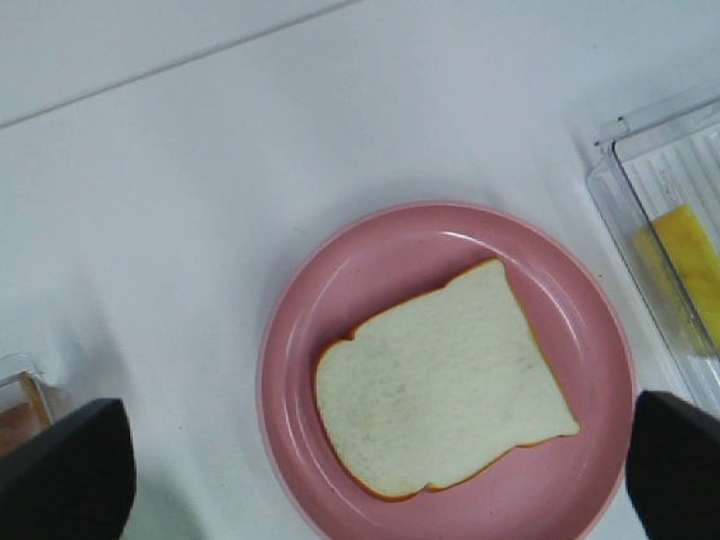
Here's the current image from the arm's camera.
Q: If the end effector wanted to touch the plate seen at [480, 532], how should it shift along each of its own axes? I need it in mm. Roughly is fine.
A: Right 58 millimetres / down 188 millimetres / forward 177 millimetres.
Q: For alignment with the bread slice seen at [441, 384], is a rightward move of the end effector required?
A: Yes.
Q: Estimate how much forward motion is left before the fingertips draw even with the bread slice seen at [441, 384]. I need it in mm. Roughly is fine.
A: ~200 millimetres.
